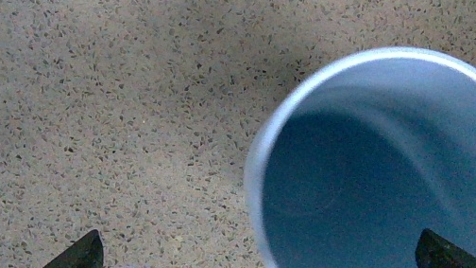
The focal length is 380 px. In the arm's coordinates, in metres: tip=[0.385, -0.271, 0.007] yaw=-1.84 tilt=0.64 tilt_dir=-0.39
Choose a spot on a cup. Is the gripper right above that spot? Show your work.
Cup: pixel (398, 142)
Spot straight below the gripper: (253, 244)
Offset right in the image ~ 0.065 m
Offset up in the image ~ 0.038 m
Image right, in the arm's axes = (cos(yaw), sin(yaw)) = (cos(-1.84), sin(-1.84)) = (-0.266, -0.964)
Image up, in the arm's axes = (-sin(yaw), cos(yaw)) = (0.964, -0.266)
Move = offset right * image right + offset up * image up = 0.065 * (-0.266, -0.964) + 0.038 * (0.964, -0.266) = (0.019, -0.073) m
Goal = tip + move = (0.385, -0.271) + (0.019, -0.073) = (0.404, -0.344) m
Length of the move = sqrt(0.019**2 + (-0.073)**2) = 0.075 m
Lined up (within 0.02 m)? 0.075 >= 0.02, so no
